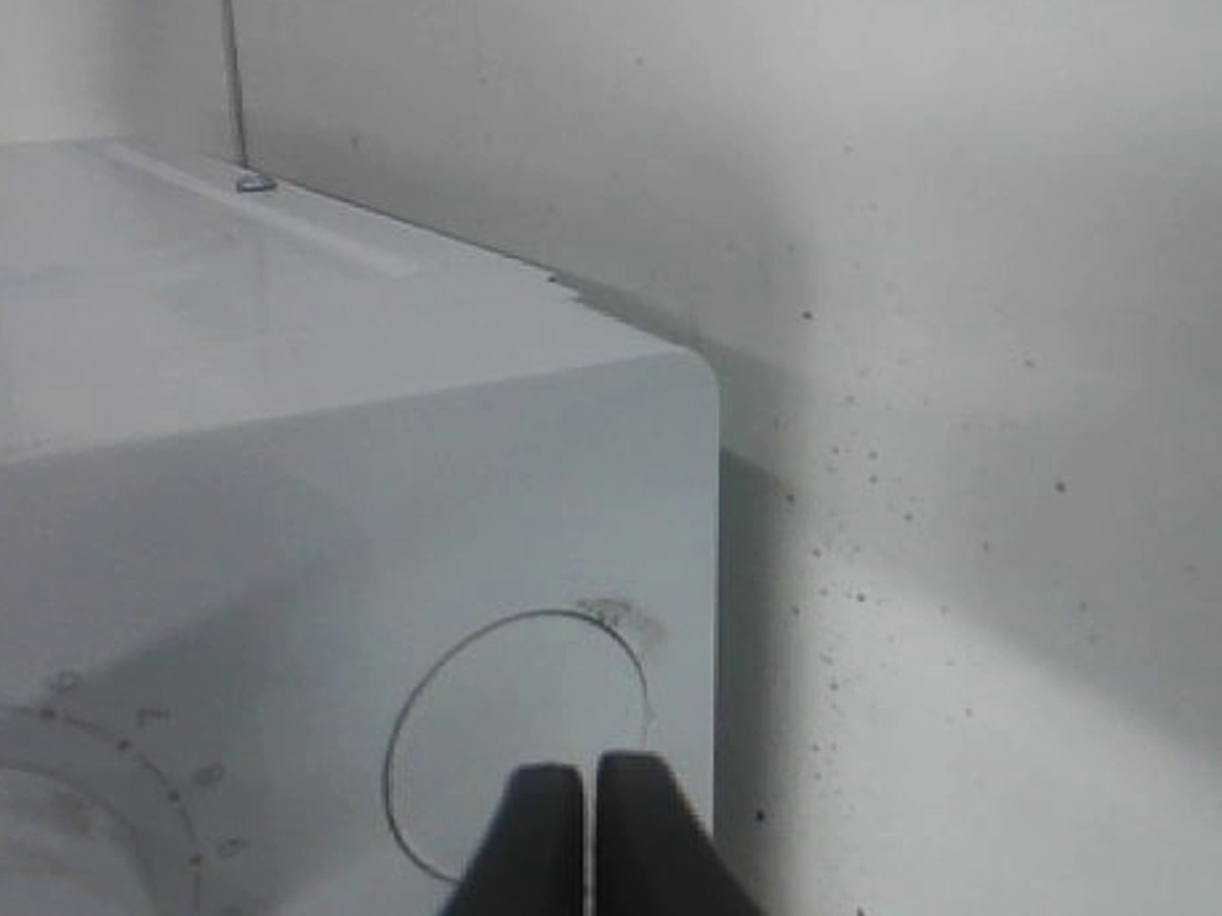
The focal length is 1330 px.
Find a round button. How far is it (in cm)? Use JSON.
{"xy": [541, 685], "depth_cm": 15.1}
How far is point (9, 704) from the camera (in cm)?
12.3
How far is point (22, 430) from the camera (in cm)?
12.8
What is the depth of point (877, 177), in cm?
15.0
